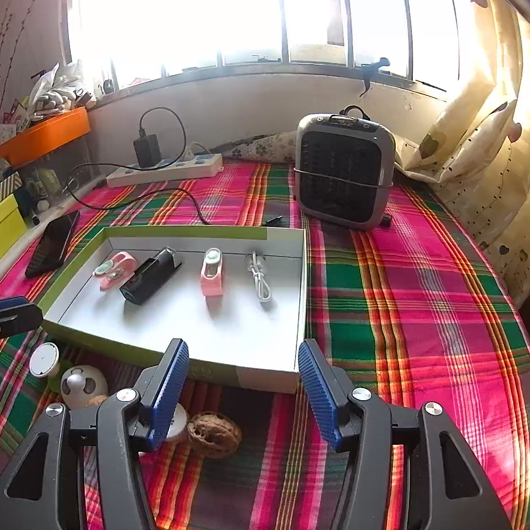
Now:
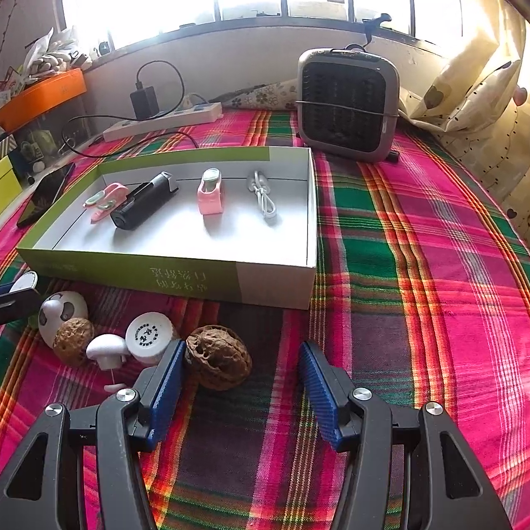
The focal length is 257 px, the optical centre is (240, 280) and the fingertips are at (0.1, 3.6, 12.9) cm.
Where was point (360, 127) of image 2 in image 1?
[354, 199]
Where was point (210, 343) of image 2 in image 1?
[204, 426]
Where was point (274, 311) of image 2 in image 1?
[266, 395]
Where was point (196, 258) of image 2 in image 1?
[203, 360]
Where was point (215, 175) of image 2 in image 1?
[217, 257]
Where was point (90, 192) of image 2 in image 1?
[98, 257]
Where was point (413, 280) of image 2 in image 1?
[390, 360]
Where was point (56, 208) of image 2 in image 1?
[65, 273]
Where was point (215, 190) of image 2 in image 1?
[216, 276]
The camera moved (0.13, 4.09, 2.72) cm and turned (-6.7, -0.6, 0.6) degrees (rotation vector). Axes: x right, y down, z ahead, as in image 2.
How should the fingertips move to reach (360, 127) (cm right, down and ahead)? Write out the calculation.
Same point in image 1: (354, 199)
Lens distortion: too large to triangulate
Depth by eye ≈ 21.9 cm
Right of the camera ≈ 12.8 cm
Down from the camera ≈ -16.4 cm
Offset = (right, down, depth) − fingertips = (12.8, -16.4, 21.9) − (0.1, 3.6, 12.9) = (12.7, -20.0, 9.0) cm
If I closed now, would that point be between the fingertips? no
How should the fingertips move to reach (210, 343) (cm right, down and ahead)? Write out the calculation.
Same point in image 1: (204, 426)
Lens distortion: too large to triangulate
Depth by eye ≈ 11.0 cm
Right of the camera = (x − centre x) × depth ÷ focal length = (210 − 240) × 11.0 ÷ 257 = -1.3 cm
Down from the camera = (y − centre y) × depth ÷ focal length = (343 − 280) × 11.0 ÷ 257 = 2.7 cm
Offset = (right, down, depth) − fingertips = (-1.3, 2.7, 11.0) − (0.1, 3.6, 12.9) = (-1.4, -0.9, -1.9) cm
If I closed now, would that point be between the fingertips? maybe
